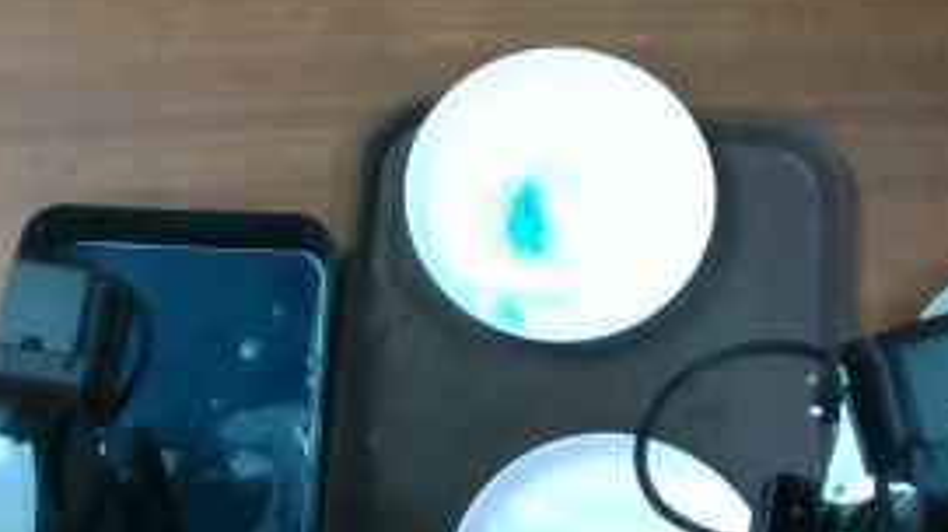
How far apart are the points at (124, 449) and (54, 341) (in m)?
0.12
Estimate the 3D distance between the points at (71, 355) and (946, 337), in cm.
36.7
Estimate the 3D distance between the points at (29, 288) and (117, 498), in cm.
12.1
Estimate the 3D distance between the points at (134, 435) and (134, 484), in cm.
2.6
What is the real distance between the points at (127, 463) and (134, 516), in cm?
2.8
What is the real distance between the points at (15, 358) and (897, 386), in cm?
37.5
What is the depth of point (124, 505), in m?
0.79
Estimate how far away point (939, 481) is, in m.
0.64
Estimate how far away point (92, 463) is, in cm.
67.7
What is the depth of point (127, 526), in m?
0.80
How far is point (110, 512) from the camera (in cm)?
76.2
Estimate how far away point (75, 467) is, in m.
0.65
